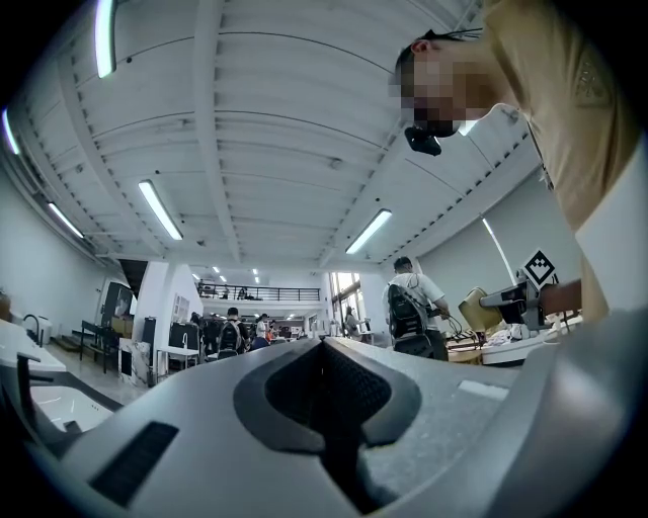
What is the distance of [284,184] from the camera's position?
1852mm

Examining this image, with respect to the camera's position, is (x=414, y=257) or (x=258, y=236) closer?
(x=258, y=236)

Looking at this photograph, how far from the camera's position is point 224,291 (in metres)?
5.09

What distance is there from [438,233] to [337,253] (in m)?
2.29

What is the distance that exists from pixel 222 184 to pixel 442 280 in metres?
4.37

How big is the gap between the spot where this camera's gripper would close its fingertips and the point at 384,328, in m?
4.50

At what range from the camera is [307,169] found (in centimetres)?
168.7

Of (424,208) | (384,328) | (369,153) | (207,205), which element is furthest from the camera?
(384,328)

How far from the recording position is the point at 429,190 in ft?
6.62

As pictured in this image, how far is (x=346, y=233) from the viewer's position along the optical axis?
2.85 metres

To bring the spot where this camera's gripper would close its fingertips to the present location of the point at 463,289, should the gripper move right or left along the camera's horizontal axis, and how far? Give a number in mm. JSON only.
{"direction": "right", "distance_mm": 2828}

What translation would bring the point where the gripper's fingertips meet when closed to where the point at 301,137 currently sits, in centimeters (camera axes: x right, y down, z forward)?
(-23.7, -130.3, 122.1)

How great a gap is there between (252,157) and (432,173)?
237.9cm

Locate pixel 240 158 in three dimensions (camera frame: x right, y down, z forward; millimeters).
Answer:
(-945, -1130, 1431)

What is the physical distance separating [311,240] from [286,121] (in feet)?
6.99

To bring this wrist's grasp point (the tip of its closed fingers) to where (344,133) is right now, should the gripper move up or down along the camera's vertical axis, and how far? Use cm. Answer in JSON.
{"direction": "up", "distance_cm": 135.5}

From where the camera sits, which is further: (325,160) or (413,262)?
(413,262)

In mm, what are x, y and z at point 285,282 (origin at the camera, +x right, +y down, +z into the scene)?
(-1357, 914, 5253)

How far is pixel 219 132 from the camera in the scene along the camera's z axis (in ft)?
3.64

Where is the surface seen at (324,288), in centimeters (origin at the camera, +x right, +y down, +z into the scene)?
(4.2, 114.2, 536.7)

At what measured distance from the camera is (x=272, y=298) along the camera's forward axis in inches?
205.85

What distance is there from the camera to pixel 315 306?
211.83 inches

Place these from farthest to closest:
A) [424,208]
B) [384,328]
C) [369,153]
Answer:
[384,328] > [424,208] > [369,153]

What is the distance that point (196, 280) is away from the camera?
16.503 ft

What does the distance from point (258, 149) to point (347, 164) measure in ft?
3.42

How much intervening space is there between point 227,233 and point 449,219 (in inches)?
160.89

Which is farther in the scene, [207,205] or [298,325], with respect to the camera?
[298,325]
